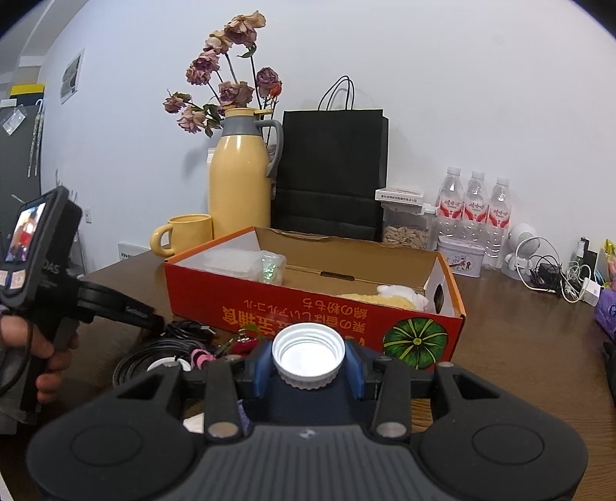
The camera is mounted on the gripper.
| the surface at (325, 195)–the surface at (444, 70) distance (metres) | 0.457 |
| distance camera to the surface at (274, 84) (metres) | 0.522 |
| the surface at (325, 195) farther than the surface at (182, 256) by (metres) | 0.295 |
| distance camera to the surface at (81, 138) (metres) | 1.143 |
